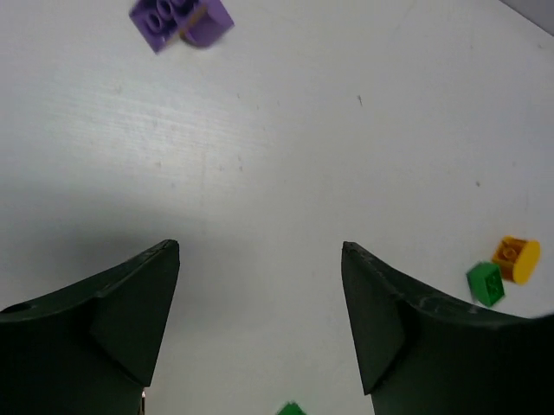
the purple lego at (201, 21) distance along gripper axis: 6.8 inches.
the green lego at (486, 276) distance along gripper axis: 4.7 inches.
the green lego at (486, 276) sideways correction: Right 10.6 inches.
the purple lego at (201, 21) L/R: Left.
